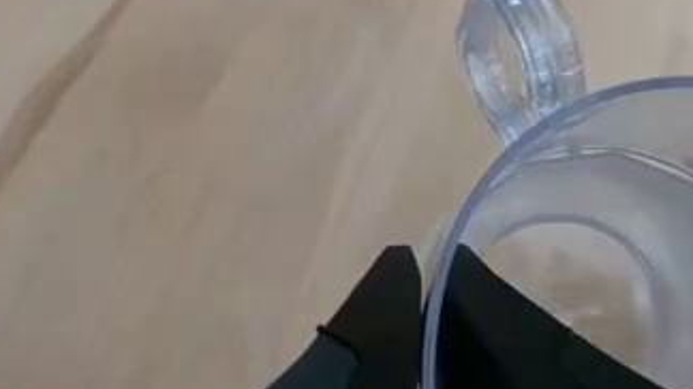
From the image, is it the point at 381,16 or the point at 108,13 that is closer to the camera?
the point at 108,13

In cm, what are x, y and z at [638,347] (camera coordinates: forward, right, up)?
(14.4, 6.0, -3.2)

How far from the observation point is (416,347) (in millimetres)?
72

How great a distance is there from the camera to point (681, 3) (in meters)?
0.460

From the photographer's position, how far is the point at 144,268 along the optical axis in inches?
10.30

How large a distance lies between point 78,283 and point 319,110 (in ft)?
0.412

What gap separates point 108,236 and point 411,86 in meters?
0.160

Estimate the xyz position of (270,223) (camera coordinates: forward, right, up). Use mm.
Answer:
(288, -31, -12)

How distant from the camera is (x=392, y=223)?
31.4cm

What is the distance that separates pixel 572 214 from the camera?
0.142 m

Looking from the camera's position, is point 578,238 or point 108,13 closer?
point 578,238

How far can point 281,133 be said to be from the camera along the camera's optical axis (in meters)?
0.301

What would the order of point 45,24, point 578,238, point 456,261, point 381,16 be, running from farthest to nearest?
point 381,16, point 45,24, point 578,238, point 456,261

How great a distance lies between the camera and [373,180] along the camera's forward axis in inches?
12.41

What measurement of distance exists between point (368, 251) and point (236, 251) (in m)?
0.060

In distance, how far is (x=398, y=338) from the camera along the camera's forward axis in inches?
2.88

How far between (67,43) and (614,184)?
0.713 ft
